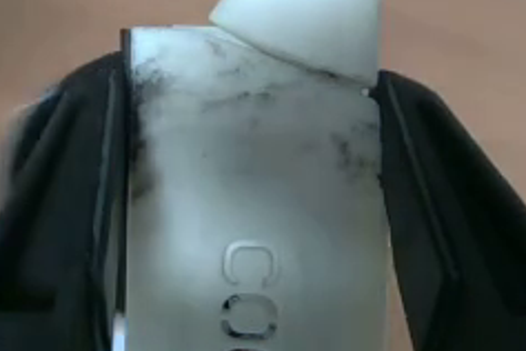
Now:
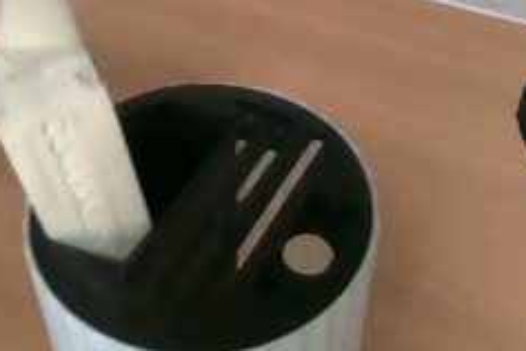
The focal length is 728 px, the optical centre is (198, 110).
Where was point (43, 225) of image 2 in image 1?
moved
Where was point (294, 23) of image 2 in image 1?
out of view
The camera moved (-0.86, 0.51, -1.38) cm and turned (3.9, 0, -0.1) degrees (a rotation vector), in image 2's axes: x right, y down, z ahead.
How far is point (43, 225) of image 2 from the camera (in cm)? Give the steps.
In image 1: it moved, so can't triangulate
Depth by eye ≈ 29.9 cm
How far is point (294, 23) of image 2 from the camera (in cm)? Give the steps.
In image 1: out of view, so can't triangulate
Depth by eye ≈ 69.7 cm
